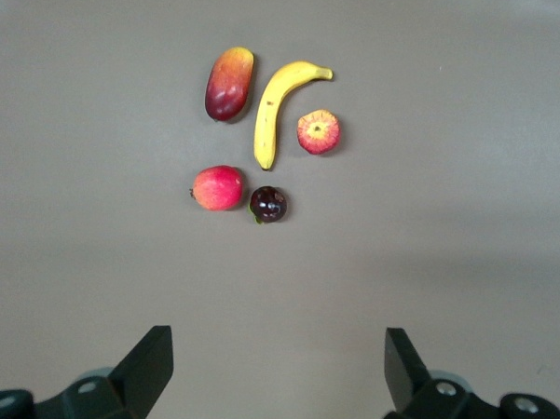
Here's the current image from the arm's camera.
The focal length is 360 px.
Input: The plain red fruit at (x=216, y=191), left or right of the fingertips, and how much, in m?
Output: left: 0.124 m
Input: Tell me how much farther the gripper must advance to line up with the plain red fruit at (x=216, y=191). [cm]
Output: 41.3 cm
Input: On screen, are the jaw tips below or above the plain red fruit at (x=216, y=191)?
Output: below
